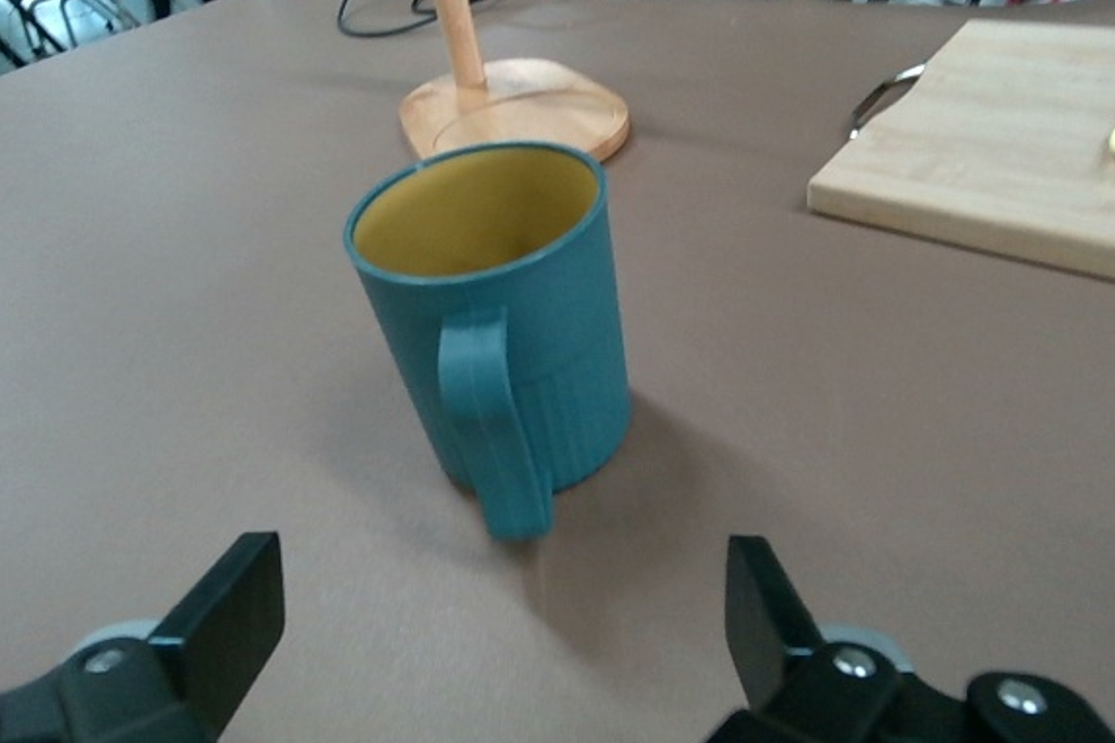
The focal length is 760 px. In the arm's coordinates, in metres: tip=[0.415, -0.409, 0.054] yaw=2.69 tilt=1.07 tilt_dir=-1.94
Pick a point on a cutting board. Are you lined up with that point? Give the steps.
Cutting board: at (989, 158)
Where the gripper would land if lowered vertically: (551, 717)
Offset right in the image ≈ 0.215 m
Offset up in the image ≈ 0.224 m
Image right, in the arm's axes = (cos(yaw), sin(yaw)) = (cos(2.69), sin(2.69)) = (-0.900, 0.436)
Image up, in the arm's axes = (-sin(yaw), cos(yaw)) = (-0.436, -0.900)
Move = offset right · image right + offset up · image up = 0.215 · (-0.900, 0.436) + 0.224 · (-0.436, -0.900) = (-0.291, -0.108) m
New position = tip + move = (0.415, -0.409) + (-0.291, -0.108) = (0.124, -0.517) m
Distance to move = √((-0.291)² + (-0.108)²) = 0.310 m
Lined up (within 0.02 m)? 0.310 ≥ 0.02, so no
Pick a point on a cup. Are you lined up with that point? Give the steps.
Cup: at (478, 250)
Where the gripper would land if lowered vertically: (551, 717)
Offset right in the image ≈ -0.016 m
Offset up in the image ≈ 0.141 m
Image right, in the arm's axes = (cos(yaw), sin(yaw)) = (cos(2.69), sin(2.69)) = (-0.900, 0.436)
Image up, in the arm's axes = (-sin(yaw), cos(yaw)) = (-0.436, -0.900)
Move = offset right · image right + offset up · image up = -0.016 · (-0.900, 0.436) + 0.141 · (-0.436, -0.900) = (-0.047, -0.134) m
New position = tip + move = (0.415, -0.409) + (-0.047, -0.134) = (0.368, -0.543) m
Distance to move = √((-0.047)² + (-0.134)²) = 0.142 m
Lined up (within 0.02 m)? 0.142 ≥ 0.02, so no
